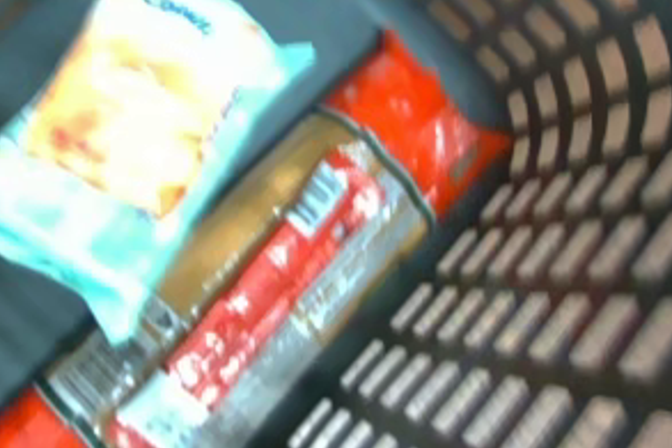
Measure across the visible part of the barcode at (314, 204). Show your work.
Real size ≈ 3.3 cm
Edge pixels: (297, 231), (336, 171)
Apparent size = √((336 − 297)² + (231 − 171)²) = 72 px
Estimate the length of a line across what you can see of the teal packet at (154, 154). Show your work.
Real size ≈ 6.4 cm
Edge pixels: (49, 84), (214, 194)
Apparent size = √((214 − 49)² + (194 − 84)²) = 198 px
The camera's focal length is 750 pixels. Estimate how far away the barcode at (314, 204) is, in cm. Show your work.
Depth = focal length × real size ÷ apparent size = 750 × 3.3 ÷ 72 = 34.4 cm
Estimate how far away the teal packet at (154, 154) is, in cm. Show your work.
Depth = focal length × real size ÷ apparent size = 750 × 6.4 ÷ 198 = 24.2 cm
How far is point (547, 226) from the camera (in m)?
0.309
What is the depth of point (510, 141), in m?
0.385
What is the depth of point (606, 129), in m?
0.321
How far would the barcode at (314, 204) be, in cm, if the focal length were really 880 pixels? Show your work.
Depth = focal length × real size ÷ apparent size = 880 × 3.3 ÷ 72 = 40.3 cm
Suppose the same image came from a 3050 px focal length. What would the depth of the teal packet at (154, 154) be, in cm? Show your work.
Depth = focal length × real size ÷ apparent size = 3050 × 6.4 ÷ 198 = 98.6 cm
